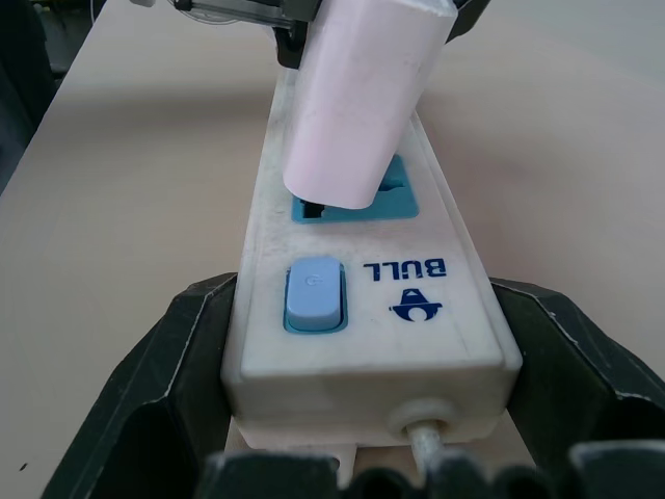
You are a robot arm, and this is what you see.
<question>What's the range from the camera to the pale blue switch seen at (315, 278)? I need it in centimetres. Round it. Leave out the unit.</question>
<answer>8</answer>
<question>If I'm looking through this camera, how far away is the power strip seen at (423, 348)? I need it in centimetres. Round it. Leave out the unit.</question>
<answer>7</answer>
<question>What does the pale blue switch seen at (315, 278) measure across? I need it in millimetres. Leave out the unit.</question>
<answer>11</answer>
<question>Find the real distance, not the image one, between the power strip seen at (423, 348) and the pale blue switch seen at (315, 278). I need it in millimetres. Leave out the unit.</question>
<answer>25</answer>
